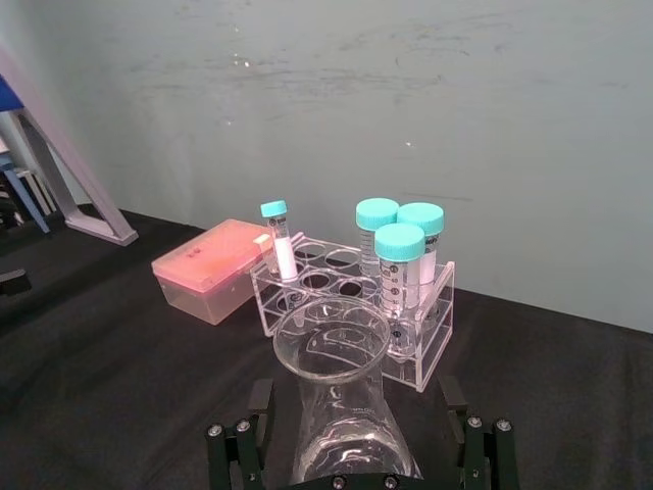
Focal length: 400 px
Is the gap between the camera and the spot at pixel 66,363 smaller than 0.3 meters?
Answer: no
What is the depth value of the spot at pixel 532,270, in m? Leave out the unit.
Answer: 0.643
Depth to the spot at pixel 231,214, please. (in m) Leave out the unit.
Answer: 0.992
Of the spot at pixel 112,151 and the spot at pixel 307,182, which has the smaller depth?
Answer: spot at pixel 307,182
Farther one, the spot at pixel 630,256 or the spot at pixel 474,272?
Answer: spot at pixel 474,272
Between the spot at pixel 630,256 and the spot at pixel 231,214, what's the distance, in m? Leave out the unit.
Answer: 0.795
Length of the straight line joining the spot at pixel 307,182 and the spot at pixel 112,151, in m? Leave out the unit.
Answer: 0.688
